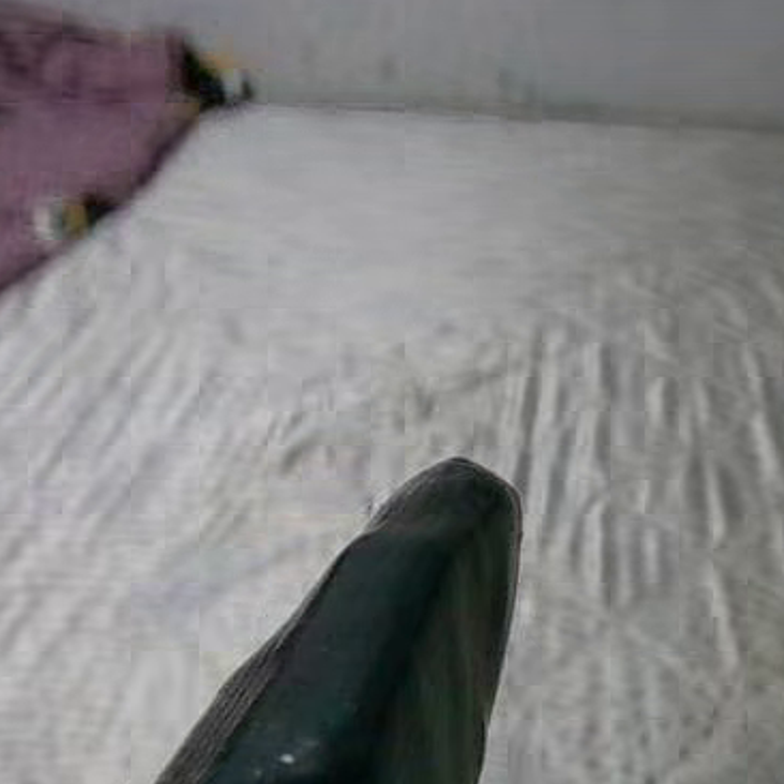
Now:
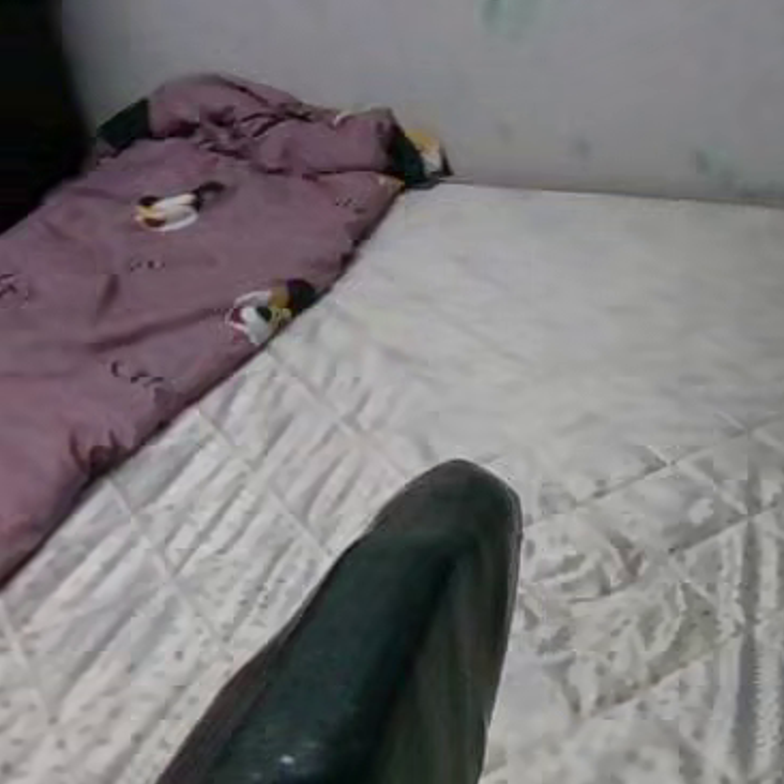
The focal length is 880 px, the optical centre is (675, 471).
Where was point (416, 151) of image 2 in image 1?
[214, 75]
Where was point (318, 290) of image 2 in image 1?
[115, 199]
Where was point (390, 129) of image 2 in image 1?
[183, 51]
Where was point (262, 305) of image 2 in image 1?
[56, 210]
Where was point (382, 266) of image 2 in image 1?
[182, 177]
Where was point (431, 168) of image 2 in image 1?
[231, 91]
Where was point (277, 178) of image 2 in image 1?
[63, 100]
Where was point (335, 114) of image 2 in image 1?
[121, 35]
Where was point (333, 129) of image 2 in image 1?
[120, 50]
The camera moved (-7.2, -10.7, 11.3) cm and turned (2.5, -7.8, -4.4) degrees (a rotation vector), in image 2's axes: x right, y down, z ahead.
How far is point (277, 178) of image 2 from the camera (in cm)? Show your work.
Match in image 1: (63, 100)
Lens distortion: small
Without the rotation = (63, 100) rotated by (-2.5, 7.8, 4.4) degrees = (260, 133)
Shift in y = 133 − 178 = -45 px
Pixels from centre = 133 − 471 = -338 px
Depth = (focal length × move down − pixels from centre × move ahead) / shift = (880 × (-10.7) − (-338) × 11.3) / (-45) = (-9416 − (-3819.4)) / (-45) = -5596.6 / (-45) = 124.4 cm
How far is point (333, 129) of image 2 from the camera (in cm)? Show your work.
Match in image 1: (120, 50)
Lens distortion: small
Without the rotation = (120, 50) rotated by (-2.5, 7.8, 4.4) degrees = (312, 90)
Shift in y = 90 − 129 = -39 px
Pixels from centre = 90 − 471 = -381 px
Depth = (focal length × move down − pixels from centre × move ahead) / shift = (880 × (-10.7) − (-381) × 11.3) / (-39) = (-9416 − (-4305.3)) / (-39) = -5110.7 / (-39) = 131.0 cm
